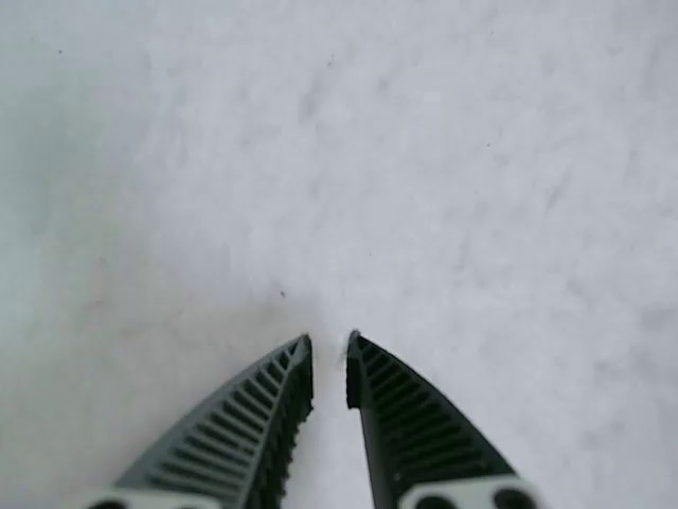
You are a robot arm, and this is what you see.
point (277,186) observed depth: 16 cm
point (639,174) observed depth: 15 cm
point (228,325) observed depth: 15 cm
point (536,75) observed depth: 16 cm
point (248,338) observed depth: 14 cm
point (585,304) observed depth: 14 cm
